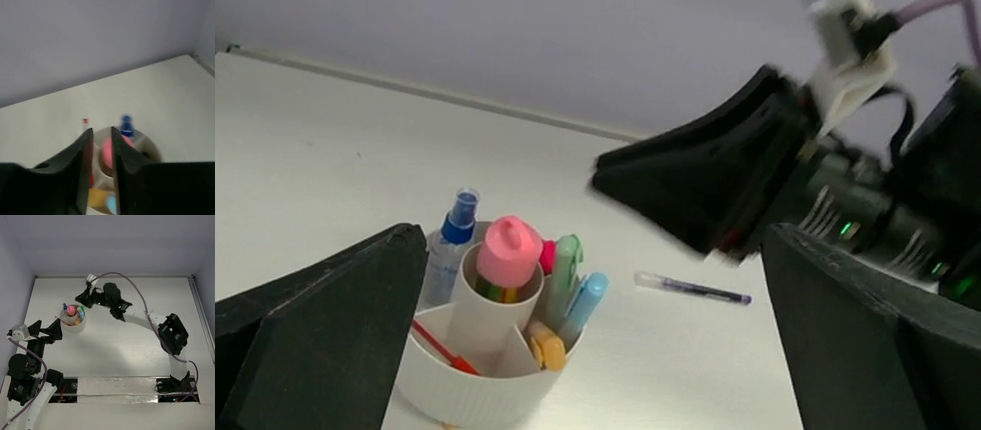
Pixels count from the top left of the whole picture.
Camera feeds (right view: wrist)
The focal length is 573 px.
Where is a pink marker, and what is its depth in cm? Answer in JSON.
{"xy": [509, 248], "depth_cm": 39.7}
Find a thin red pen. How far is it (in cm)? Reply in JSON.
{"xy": [441, 346], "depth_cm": 41.1}
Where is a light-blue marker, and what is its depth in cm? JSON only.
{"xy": [588, 291], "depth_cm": 40.1}
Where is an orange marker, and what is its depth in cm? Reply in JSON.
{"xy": [541, 346], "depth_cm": 39.0}
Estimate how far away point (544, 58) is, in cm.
77.7
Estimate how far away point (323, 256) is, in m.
0.499
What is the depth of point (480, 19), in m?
0.729
